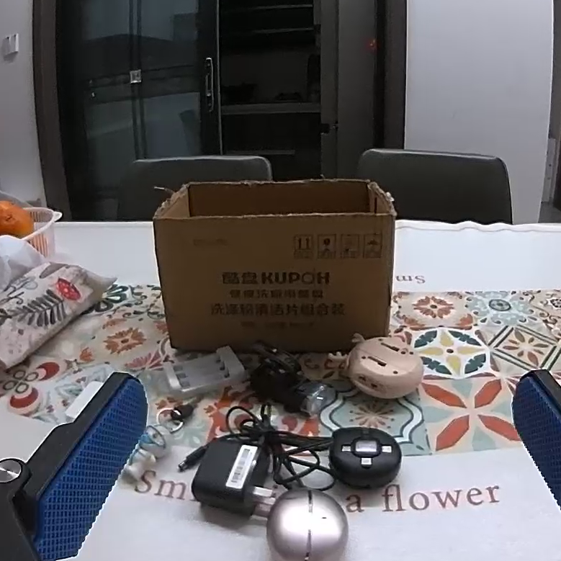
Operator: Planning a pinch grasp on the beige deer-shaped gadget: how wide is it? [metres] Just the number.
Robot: 0.069
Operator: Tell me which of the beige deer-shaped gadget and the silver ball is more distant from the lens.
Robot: beige deer-shaped gadget
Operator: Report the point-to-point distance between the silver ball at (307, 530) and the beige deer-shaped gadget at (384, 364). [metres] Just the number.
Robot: 0.179
